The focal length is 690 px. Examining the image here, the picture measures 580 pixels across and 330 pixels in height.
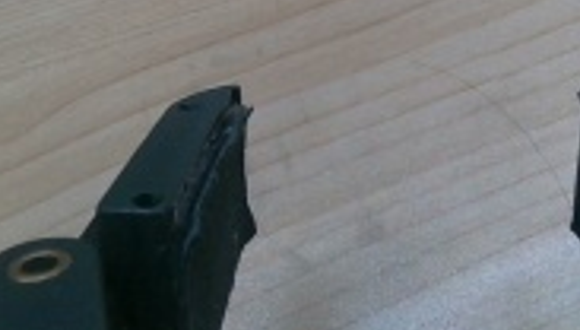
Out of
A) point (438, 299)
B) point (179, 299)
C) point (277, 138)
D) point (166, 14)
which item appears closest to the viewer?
point (179, 299)

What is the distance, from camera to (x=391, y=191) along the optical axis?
147mm

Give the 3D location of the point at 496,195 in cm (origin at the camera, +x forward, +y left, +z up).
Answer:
(14.3, -4.3, -0.6)

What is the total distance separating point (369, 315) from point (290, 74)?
60 millimetres

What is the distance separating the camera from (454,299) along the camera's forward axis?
13.5 centimetres

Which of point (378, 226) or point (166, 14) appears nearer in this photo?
point (378, 226)

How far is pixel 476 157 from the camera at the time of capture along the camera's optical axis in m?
0.15

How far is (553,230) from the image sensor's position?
0.14 meters

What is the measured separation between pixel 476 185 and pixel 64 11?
0.12m

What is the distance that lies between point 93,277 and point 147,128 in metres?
0.10

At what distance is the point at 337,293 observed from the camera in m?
0.14

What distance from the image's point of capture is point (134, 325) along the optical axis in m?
0.08

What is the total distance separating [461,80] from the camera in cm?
15.6

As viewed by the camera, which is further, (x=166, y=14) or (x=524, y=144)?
(x=166, y=14)

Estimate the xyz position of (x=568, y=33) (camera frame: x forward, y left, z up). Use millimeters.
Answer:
(158, -67, 31)

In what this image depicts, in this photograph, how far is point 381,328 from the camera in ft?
0.44

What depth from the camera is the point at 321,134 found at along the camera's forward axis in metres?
0.16

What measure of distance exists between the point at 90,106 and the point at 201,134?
90 mm

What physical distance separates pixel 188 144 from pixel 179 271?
0.059ft

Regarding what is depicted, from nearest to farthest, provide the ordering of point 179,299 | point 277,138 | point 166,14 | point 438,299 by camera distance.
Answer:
point 179,299
point 438,299
point 277,138
point 166,14

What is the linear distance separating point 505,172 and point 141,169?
90mm

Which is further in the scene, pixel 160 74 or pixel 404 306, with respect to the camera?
pixel 160 74

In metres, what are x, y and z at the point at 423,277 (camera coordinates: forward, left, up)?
(0.138, -0.027, -0.022)
